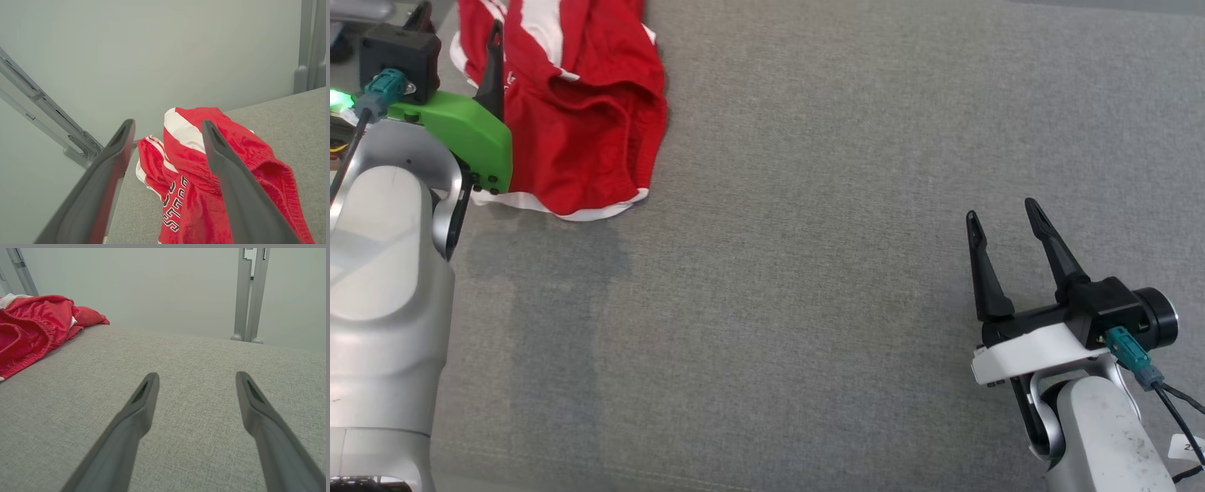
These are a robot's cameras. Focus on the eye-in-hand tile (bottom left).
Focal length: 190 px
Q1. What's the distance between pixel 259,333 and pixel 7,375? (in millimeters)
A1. The straight-line distance between pixel 259,333 and pixel 7,375 is 612 mm.

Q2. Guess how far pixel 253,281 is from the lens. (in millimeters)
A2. The camera is separated from pixel 253,281 by 510 mm.

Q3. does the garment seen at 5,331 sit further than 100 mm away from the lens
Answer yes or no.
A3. Yes

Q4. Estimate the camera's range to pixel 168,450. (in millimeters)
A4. The distance between the lens and pixel 168,450 is 168 mm.

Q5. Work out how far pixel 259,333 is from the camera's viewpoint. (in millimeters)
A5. The range from the camera to pixel 259,333 is 580 mm.

